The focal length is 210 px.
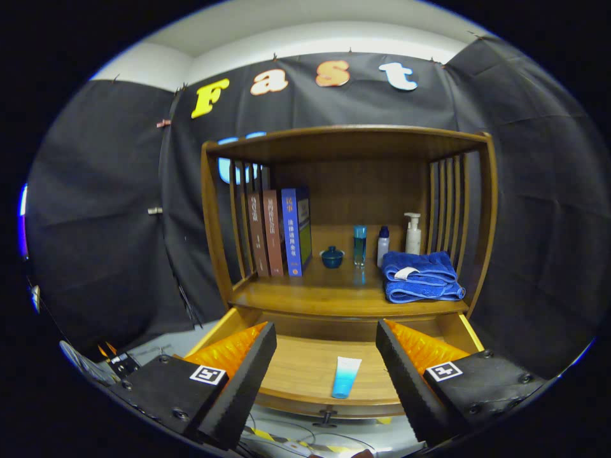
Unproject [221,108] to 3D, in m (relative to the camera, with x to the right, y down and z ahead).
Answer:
(-0.570, -0.904, 1.064)

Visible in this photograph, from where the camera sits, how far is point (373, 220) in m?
0.68

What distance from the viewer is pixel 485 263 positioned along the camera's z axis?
0.28m

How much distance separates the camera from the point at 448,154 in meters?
0.41

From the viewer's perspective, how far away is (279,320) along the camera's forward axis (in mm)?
520

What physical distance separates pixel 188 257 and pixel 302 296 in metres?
1.18

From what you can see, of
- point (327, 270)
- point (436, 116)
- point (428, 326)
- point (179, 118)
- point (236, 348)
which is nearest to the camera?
point (236, 348)

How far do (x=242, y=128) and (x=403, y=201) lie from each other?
3.290ft

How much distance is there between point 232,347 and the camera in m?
0.10

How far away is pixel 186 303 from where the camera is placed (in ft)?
4.48

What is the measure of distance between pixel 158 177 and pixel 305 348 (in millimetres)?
1549

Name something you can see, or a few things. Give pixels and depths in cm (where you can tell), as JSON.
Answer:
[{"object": "small tube", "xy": [346, 376], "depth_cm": 29.8}, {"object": "folded blue towel", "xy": [422, 277], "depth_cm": 39.7}, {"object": "drawer", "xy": [321, 375]}, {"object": "pump bottle", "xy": [413, 233], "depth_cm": 58.3}, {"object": "cabinet", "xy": [347, 222], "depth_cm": 70.0}, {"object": "small white bottle", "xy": [383, 245], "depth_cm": 60.4}]

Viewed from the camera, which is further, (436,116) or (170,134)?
(170,134)

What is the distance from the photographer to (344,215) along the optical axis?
69.8 cm

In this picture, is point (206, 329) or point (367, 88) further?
point (206, 329)

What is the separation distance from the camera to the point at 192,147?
114.2cm

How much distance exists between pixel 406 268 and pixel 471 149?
0.35m

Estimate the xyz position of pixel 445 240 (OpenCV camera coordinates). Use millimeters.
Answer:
(412, 36, 519)
